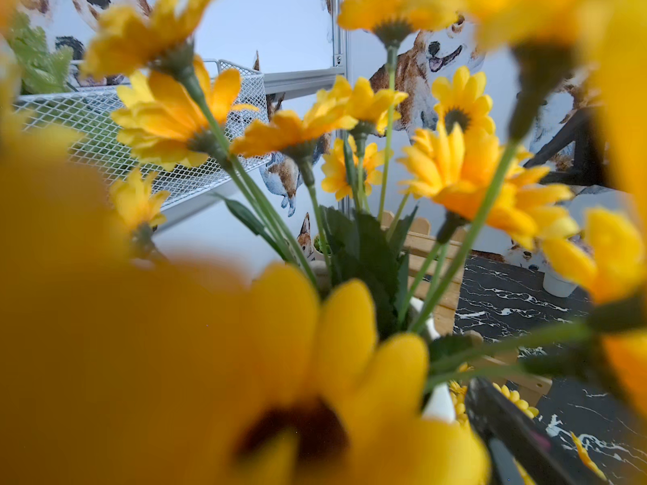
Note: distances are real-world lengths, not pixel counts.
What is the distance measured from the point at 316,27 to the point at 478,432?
740 millimetres

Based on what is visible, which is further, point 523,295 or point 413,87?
point 413,87

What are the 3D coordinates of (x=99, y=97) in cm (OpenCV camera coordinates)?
(-17.2, -10.5, 21.4)

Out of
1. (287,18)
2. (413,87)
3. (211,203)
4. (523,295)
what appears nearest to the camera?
(211,203)

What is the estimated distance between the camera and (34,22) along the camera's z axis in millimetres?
269

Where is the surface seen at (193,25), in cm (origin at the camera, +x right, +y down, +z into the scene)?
(-4.0, -6.3, 8.4)

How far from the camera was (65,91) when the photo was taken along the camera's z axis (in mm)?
200

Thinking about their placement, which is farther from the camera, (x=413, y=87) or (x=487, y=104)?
(x=413, y=87)

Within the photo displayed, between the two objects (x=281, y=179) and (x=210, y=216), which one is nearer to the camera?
(x=210, y=216)

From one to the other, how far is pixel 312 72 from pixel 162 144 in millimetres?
598

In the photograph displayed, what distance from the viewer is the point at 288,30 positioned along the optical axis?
21.40 inches

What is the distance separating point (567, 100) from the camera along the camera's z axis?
0.534 m

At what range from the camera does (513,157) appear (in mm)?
66

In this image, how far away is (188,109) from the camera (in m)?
0.098

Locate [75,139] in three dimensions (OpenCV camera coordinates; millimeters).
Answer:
(-186, -73, 210)

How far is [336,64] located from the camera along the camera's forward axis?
0.690 meters

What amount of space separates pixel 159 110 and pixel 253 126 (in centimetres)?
3.8

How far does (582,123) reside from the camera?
0.222 m

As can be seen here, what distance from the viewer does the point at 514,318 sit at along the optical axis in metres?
0.545

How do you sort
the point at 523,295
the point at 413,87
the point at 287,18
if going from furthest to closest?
1. the point at 413,87
2. the point at 523,295
3. the point at 287,18

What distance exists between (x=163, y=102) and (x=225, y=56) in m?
0.439

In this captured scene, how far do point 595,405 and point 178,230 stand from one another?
69.5 cm

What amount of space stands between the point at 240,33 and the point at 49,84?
14.20 inches
